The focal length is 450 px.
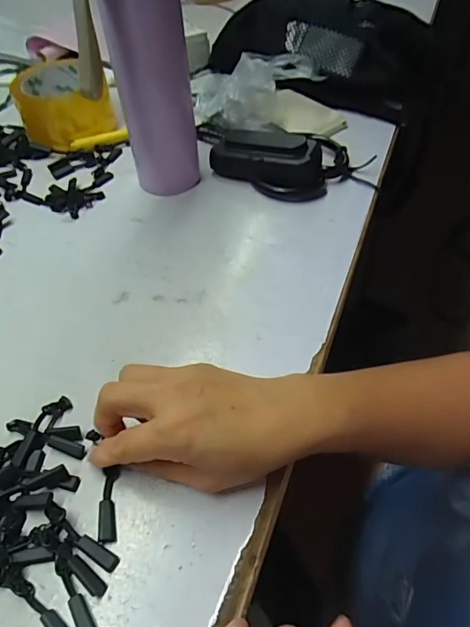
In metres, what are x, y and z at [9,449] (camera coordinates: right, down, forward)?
(-0.147, 0.089, 0.282)

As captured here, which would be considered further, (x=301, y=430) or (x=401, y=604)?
(x=401, y=604)

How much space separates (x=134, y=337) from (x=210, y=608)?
19.5cm

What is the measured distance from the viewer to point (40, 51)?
0.642 meters

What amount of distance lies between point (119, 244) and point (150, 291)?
70mm

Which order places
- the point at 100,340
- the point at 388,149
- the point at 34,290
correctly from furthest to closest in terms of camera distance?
the point at 388,149 → the point at 34,290 → the point at 100,340

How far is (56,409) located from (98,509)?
8.1cm

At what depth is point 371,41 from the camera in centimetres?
52.9

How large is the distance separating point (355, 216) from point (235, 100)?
0.187 metres

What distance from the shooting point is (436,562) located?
36.2 cm

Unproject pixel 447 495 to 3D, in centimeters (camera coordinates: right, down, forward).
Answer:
(18.3, 15.7, 37.6)

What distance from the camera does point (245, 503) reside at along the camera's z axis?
0.847ft

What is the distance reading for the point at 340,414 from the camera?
25.2 centimetres

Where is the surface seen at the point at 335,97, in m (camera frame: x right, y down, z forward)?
(0.113, -0.242, 0.540)

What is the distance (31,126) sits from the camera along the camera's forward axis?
512 mm

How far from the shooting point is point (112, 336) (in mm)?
345

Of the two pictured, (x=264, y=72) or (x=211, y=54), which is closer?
(x=264, y=72)

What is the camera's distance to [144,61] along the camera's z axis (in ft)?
1.292

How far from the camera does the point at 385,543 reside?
395 millimetres

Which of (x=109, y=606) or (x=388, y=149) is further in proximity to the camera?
(x=388, y=149)

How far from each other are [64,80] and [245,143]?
25.9 centimetres

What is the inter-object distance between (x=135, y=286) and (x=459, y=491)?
0.324 m

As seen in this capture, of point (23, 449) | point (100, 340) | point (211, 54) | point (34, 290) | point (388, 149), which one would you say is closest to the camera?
point (23, 449)
